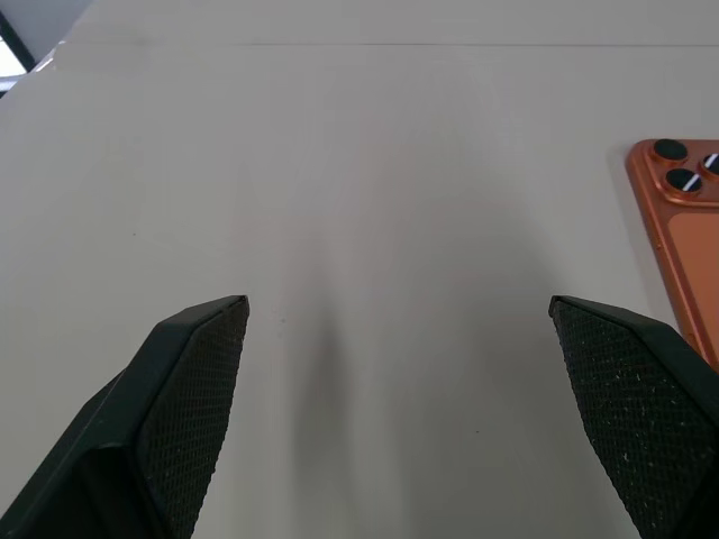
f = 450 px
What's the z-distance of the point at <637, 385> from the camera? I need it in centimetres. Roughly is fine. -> 7 centimetres
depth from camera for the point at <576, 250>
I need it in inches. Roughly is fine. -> 7 inches
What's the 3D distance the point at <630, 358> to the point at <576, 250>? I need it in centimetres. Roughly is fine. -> 12 centimetres
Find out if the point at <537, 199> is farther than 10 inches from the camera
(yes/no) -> No
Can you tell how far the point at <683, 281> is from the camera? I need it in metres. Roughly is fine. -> 0.16 metres
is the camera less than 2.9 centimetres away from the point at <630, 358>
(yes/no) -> No
